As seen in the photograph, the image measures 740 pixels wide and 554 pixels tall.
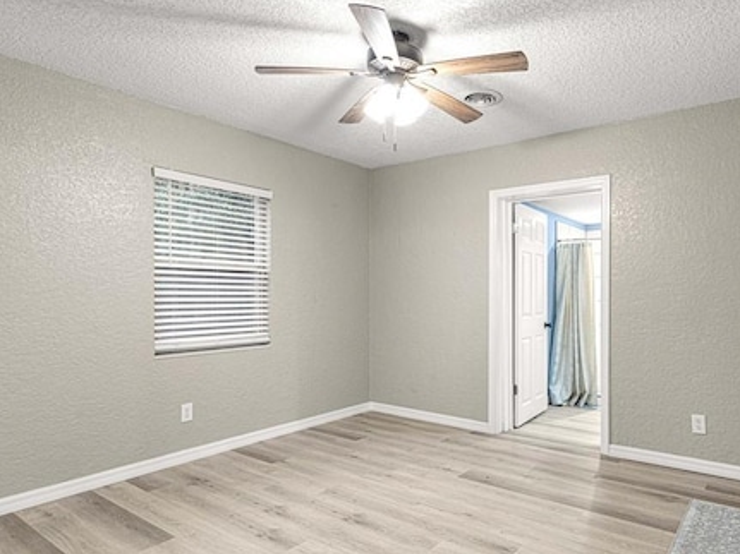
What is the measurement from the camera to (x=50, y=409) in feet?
9.72

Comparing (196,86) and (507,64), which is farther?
(196,86)

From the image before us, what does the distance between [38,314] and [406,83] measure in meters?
2.30

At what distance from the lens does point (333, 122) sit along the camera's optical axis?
11.9ft

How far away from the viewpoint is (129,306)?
3.28 metres

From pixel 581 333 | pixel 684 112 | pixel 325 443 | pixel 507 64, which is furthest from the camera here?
pixel 581 333

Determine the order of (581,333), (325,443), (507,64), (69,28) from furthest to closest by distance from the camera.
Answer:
(581,333), (325,443), (69,28), (507,64)

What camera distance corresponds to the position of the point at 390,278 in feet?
15.5

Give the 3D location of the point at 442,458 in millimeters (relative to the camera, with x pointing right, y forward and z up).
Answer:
(510, 3423, -1262)

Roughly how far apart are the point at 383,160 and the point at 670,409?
304cm

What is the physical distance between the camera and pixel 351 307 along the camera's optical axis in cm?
471

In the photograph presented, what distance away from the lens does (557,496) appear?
272 centimetres

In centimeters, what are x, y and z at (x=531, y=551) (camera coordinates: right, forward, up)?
(72, 215, -122)

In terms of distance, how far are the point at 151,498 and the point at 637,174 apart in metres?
3.61

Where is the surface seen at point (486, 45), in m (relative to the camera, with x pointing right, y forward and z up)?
(0.58, 2.46, 1.14)

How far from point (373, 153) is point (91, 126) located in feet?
6.73

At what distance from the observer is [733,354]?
2865mm

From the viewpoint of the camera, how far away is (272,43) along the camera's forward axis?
100 inches

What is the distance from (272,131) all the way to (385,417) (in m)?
2.61

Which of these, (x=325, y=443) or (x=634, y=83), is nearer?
(x=634, y=83)

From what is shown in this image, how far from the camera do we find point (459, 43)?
2.45 metres

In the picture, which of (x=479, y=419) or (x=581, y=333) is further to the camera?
(x=581, y=333)

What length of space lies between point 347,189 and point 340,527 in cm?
301
